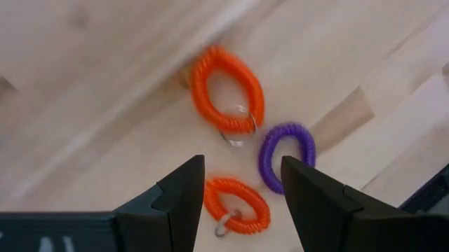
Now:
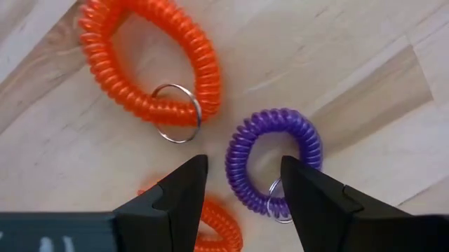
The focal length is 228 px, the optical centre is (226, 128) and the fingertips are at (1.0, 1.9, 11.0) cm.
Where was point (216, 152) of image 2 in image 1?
[254, 152]
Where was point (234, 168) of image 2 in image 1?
[263, 163]
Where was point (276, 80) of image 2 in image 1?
[290, 107]
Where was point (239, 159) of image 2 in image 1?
[266, 157]
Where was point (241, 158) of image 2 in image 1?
[268, 156]
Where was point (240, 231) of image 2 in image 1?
[269, 209]
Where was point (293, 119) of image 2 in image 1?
[299, 129]
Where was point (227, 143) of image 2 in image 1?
[259, 145]
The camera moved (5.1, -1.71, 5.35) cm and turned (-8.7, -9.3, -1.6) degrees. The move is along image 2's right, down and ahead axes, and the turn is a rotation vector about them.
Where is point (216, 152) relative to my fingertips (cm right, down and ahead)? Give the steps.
Match in image 1: (254, 152)
Lens distortion: small
Without the rotation = (254, 152) rotated by (8.7, 9.3, 1.6) degrees = (292, 119)
Shift in x = 292 - 216 = 76 px
Pixels from centre = 292 - 226 = 66 px
Depth = (focal length · move right - pixels from centre · move ahead) / shift = (228 · 5.1 - 66 · 5.35) / 76 = (1162.8 - 353.1) / 76 = 809.7 / 76 = 10.7 cm
Right of the camera = (x - centre x) · depth / focal length = (216 - 226) · 10.7 / 228 = -0.5 cm
Down from the camera = (y - centre y) · depth / focal length = (152 - 128) · 10.7 / 228 = 1.1 cm
Offset = (right, down, depth) - fingertips = (-0.5, 1.1, 10.7) - (1.0, 1.9, 11.0) = (-1.5, -0.8, -0.3) cm
Between the fingers? yes
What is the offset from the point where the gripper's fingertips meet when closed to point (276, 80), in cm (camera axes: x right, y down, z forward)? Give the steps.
Match in image 1: (290, 107)
Lens distortion: small
Without the rotation = (290, 107) rotated by (8.7, 9.3, 1.6) degrees = (336, 71)
Shift in x = 336 - 276 = 60 px
Pixels from centre = 336 - 226 = 110 px
Depth = (focal length · move right - pixels from centre · move ahead) / shift = (228 · 5.1 - 110 · 5.35) / 60 = (1162.8 - 588.5) / 60 = 574.3 / 60 = 9.6 cm
Right of the camera = (x - centre x) · depth / focal length = (276 - 226) · 9.6 / 228 = 2.1 cm
Down from the camera = (y - centre y) · depth / focal length = (80 - 128) · 9.6 / 228 = -2.0 cm
Offset = (right, down, depth) - fingertips = (2.1, -2.0, 9.6) - (1.0, 1.9, 11.0) = (1.1, -3.9, -1.4) cm
Between the fingers? no
